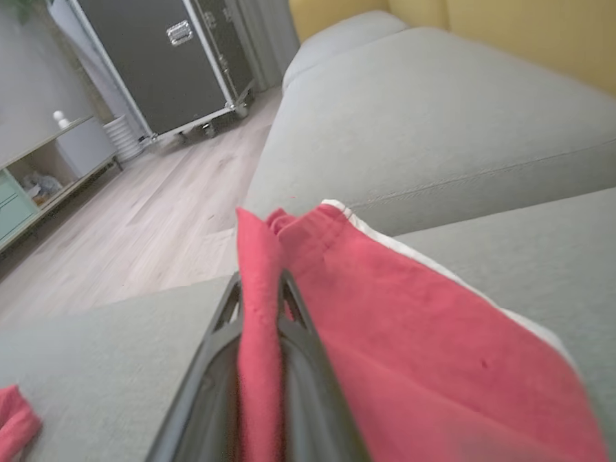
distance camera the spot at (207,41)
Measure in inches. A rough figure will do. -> 85
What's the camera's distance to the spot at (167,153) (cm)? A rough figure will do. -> 262
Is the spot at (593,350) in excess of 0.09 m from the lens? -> Yes.
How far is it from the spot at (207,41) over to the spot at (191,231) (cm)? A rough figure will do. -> 147
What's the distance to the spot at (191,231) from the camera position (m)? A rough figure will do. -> 1.35
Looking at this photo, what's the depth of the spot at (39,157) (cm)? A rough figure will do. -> 217
